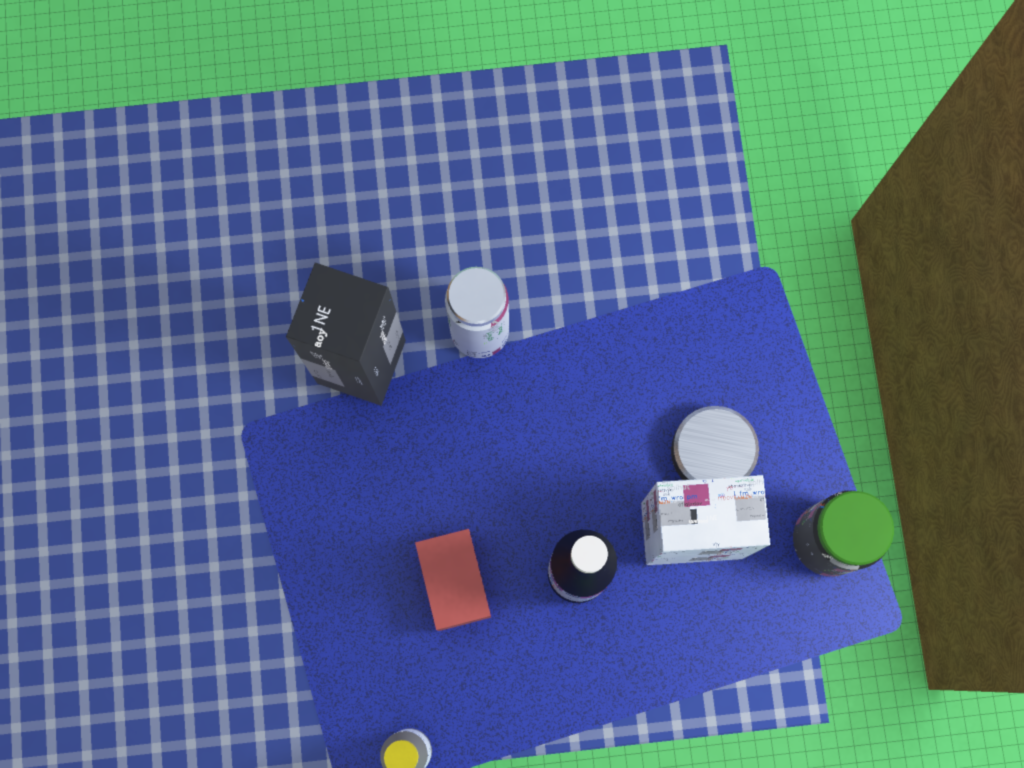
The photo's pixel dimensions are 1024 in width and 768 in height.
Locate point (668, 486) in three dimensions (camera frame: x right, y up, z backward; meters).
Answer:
(0.141, -0.092, -1.264)

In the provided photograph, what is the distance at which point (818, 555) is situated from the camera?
4.353ft

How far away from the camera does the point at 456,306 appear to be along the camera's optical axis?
131.7 cm

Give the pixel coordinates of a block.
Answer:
(453, 580)

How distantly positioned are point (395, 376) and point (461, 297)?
0.167 meters

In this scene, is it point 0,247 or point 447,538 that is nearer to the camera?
point 447,538

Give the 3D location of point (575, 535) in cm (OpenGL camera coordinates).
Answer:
(5.7, -13.6, -126.3)

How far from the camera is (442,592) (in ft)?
4.469

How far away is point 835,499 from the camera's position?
1.301 metres

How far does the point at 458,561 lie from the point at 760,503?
303 millimetres

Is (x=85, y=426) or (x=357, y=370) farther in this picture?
(x=85, y=426)

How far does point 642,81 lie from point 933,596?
0.945m

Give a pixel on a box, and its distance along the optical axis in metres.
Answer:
[347,333], 1.245 metres

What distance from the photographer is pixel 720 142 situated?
1501 millimetres

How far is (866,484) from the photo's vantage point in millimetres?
2172

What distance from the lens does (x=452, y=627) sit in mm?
1395

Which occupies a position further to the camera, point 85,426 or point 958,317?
point 958,317

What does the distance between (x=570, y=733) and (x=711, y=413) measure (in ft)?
1.132

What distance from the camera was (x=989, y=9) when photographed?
233.2 centimetres
